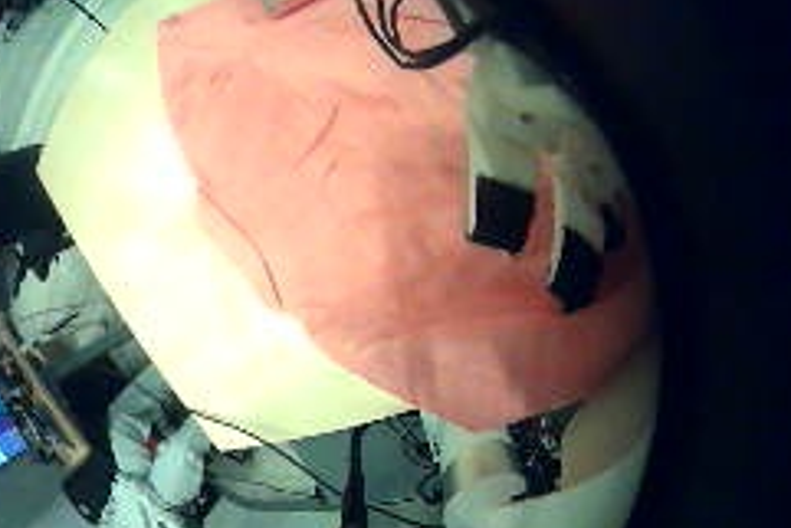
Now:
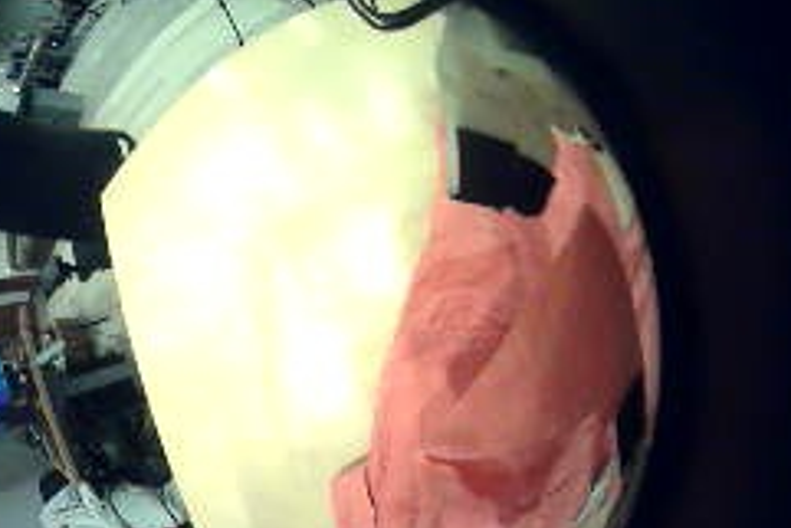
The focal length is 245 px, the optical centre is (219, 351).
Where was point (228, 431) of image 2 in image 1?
[147, 246]
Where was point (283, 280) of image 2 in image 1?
[138, 135]
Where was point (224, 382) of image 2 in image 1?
[132, 212]
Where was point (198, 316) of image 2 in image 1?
[108, 187]
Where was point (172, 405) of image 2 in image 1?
[113, 264]
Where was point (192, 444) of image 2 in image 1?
[134, 285]
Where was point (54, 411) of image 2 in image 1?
[49, 393]
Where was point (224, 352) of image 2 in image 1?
[126, 194]
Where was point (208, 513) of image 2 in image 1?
[169, 348]
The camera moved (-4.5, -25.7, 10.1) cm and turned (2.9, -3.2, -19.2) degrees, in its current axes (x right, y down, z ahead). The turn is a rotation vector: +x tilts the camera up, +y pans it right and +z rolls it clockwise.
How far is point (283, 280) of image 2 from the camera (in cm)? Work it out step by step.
Match in image 1: (138, 135)
Lens distortion: too large to triangulate
Depth by eye ≈ 18.6 cm
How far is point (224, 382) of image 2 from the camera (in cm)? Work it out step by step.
Match in image 1: (132, 212)
Lens distortion: too large to triangulate
Depth by eye ≈ 25.1 cm
